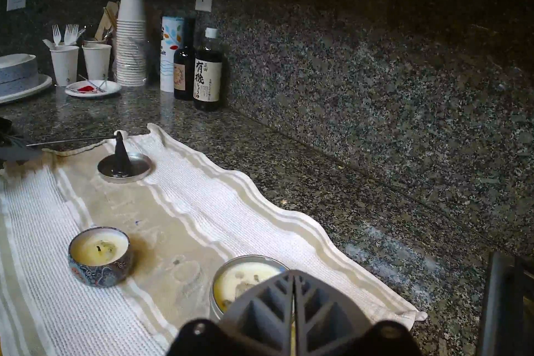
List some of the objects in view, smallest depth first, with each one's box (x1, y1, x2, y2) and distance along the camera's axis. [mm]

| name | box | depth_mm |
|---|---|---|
| candle in tin | [211, 255, 287, 317] | 244 |
| round metal lid | [97, 153, 152, 183] | 421 |
| white paper cup | [51, 45, 79, 87] | 626 |
| dark sauce bottle | [193, 28, 223, 111] | 646 |
| dark sauce bottle | [173, 18, 195, 100] | 678 |
| stack of paper cups | [160, 16, 183, 92] | 679 |
| small white plate | [65, 80, 121, 99] | 682 |
| white paper cup | [82, 44, 111, 80] | 691 |
| white plastic fork | [64, 24, 78, 45] | 704 |

